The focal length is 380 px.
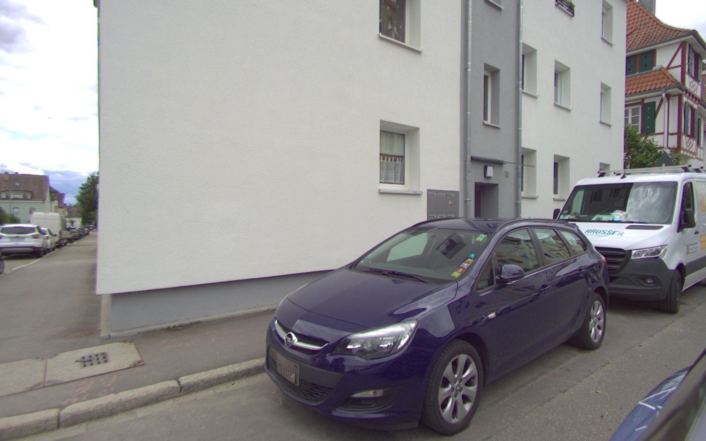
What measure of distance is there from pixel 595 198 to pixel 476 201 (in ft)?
8.03

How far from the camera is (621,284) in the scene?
5.83m

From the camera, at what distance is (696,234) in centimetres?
643

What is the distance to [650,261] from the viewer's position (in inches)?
223

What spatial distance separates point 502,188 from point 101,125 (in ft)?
27.5

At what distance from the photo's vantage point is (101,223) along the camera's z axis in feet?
14.1

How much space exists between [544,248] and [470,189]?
466 centimetres

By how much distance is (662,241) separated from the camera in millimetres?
5729

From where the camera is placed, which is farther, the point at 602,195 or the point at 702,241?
the point at 602,195

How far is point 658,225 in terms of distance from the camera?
19.6ft

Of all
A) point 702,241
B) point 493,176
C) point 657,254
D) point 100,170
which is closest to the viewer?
point 100,170

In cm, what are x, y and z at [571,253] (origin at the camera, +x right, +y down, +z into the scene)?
(249, 36, 432)

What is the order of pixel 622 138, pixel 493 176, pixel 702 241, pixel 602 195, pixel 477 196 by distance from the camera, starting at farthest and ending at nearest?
pixel 622 138 > pixel 477 196 > pixel 493 176 > pixel 602 195 > pixel 702 241

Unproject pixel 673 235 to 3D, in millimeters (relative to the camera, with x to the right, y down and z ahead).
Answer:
(4937, 216, 5870)

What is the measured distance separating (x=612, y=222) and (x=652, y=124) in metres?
18.2

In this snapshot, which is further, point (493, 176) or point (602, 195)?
point (493, 176)

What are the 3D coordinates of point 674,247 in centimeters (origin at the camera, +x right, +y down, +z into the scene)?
(490, 40, 581)

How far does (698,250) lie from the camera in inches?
258

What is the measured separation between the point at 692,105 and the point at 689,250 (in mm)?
20516

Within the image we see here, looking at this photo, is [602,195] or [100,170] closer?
[100,170]

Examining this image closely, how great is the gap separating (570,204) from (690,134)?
18.2 metres

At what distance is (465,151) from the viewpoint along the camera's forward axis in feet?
27.8

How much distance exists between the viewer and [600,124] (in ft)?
42.8
